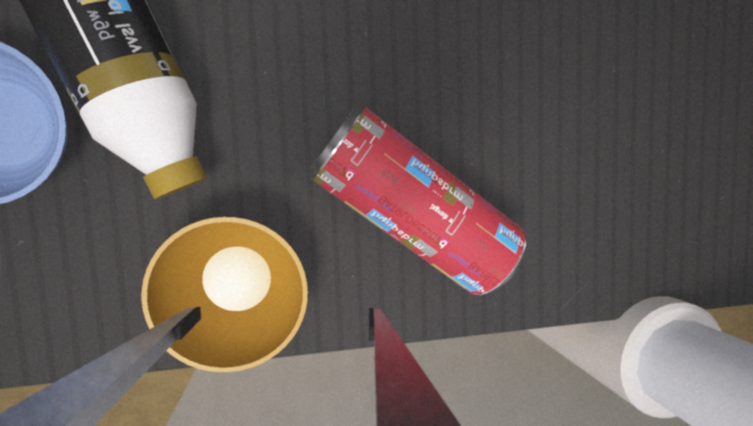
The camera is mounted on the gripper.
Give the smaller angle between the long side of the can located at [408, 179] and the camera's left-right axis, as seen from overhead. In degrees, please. approximately 36°
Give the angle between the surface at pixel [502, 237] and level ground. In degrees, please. approximately 25°
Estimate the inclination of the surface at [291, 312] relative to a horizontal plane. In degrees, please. approximately 68°
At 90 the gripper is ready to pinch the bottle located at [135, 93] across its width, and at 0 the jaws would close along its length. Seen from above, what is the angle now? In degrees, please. approximately 66°
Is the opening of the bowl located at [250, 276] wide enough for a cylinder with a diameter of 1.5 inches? yep
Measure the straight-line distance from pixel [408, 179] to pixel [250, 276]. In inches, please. approximately 4.8 inches
